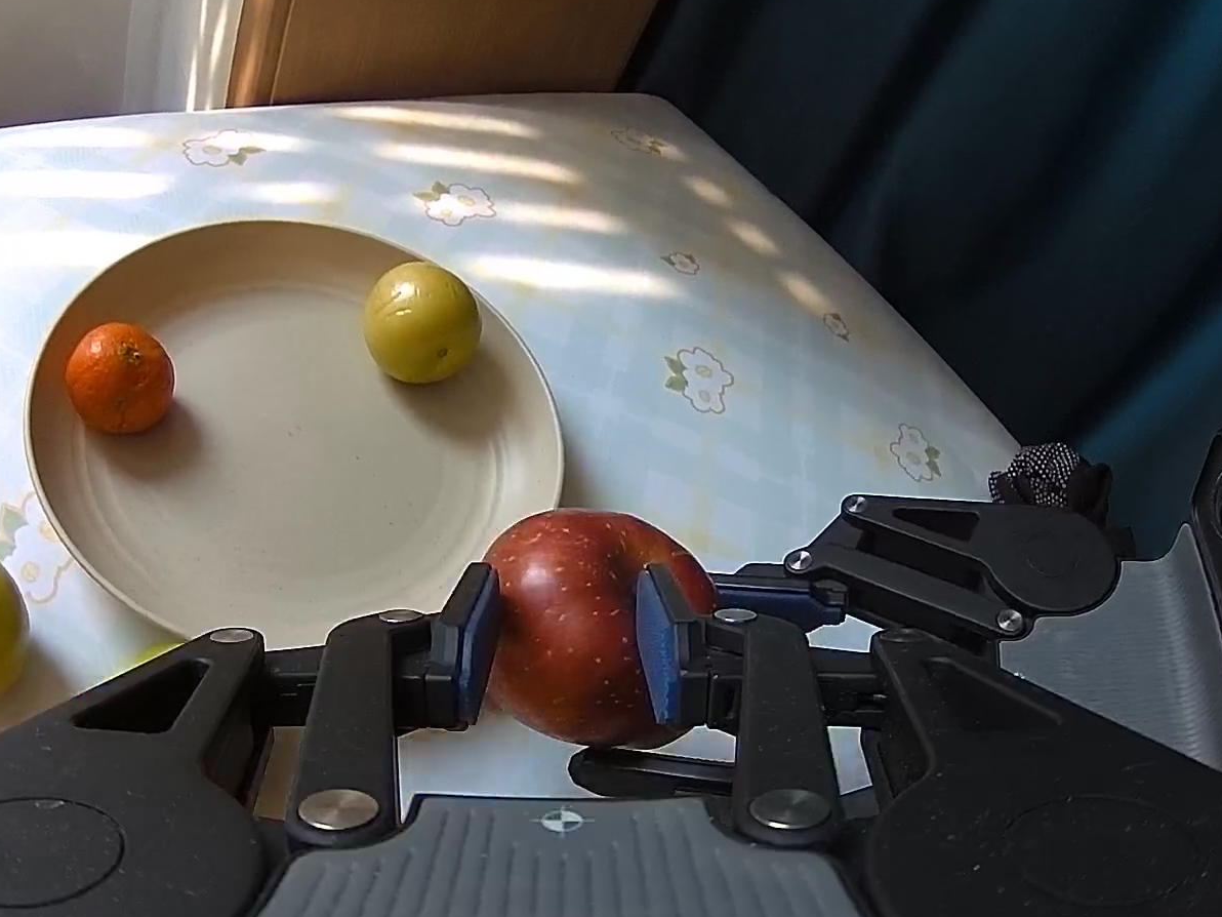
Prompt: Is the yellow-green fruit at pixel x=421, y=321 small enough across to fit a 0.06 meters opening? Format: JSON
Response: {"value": true}

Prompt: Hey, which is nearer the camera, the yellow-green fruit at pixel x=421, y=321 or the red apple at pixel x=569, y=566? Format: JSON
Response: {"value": "red apple"}

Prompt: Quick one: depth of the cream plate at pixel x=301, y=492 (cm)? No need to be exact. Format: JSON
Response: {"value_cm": 25}

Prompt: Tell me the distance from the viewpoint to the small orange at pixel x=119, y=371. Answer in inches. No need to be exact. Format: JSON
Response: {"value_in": 9}

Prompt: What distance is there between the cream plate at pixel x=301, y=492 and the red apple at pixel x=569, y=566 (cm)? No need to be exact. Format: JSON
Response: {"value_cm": 14}

